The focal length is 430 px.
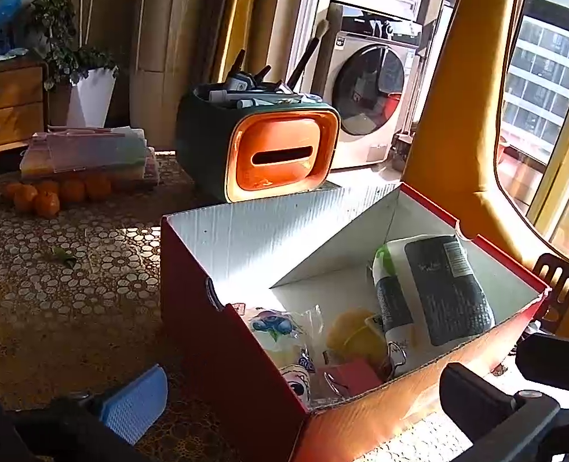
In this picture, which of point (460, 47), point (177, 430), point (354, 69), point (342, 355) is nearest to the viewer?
point (177, 430)

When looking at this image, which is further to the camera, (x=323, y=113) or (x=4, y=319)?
(x=323, y=113)

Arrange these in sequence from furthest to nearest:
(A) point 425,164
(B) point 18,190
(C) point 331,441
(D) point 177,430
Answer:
1. (A) point 425,164
2. (B) point 18,190
3. (D) point 177,430
4. (C) point 331,441

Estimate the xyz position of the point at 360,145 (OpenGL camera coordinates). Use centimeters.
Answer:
(39.1, 44.7, -220.7)

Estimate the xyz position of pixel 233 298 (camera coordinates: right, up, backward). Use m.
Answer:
(-0.050, -0.066, -0.423)

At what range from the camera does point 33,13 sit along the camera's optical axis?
4.544 ft

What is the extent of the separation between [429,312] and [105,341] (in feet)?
0.912

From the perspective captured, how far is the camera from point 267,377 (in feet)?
0.741

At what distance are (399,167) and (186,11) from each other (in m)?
1.442

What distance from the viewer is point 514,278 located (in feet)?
1.205

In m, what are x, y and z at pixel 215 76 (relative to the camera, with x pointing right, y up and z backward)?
(-0.273, 0.609, -1.617)

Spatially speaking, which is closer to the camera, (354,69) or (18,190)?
(18,190)

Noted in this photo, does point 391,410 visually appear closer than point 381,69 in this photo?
Yes

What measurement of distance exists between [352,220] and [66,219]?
0.352 m

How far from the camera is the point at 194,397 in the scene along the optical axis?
320mm

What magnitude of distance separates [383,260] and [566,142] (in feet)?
3.004

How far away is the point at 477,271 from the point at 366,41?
1.717 meters

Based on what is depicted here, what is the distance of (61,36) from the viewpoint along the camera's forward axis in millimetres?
1480

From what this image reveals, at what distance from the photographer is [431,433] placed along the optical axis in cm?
31.9

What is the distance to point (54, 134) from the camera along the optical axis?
0.596 meters

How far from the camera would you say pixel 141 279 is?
43.2cm

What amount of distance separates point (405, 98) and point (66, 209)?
213.2 centimetres

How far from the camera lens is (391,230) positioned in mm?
503
